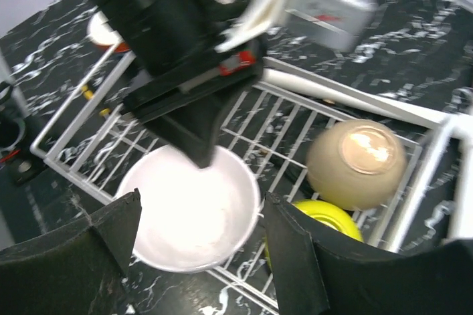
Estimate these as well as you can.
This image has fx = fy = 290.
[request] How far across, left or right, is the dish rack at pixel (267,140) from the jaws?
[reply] 9.2 cm to the right
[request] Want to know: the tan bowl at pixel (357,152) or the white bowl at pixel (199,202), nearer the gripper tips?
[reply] the white bowl
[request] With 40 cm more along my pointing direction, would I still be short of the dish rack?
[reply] no
